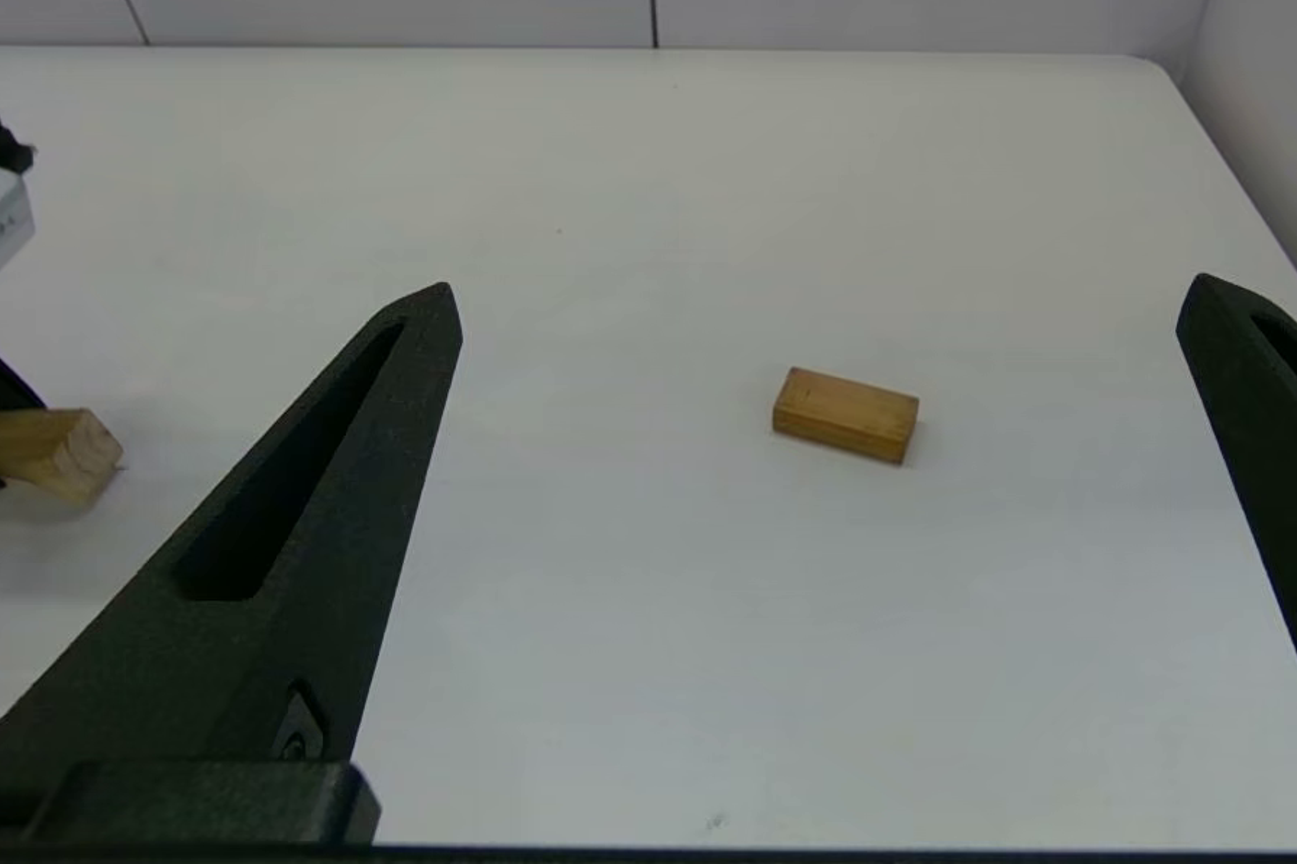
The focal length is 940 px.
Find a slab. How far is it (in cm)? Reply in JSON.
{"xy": [846, 416], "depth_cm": 37.1}
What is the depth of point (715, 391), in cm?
40.7
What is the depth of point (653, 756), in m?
0.29
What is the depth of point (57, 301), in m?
0.46
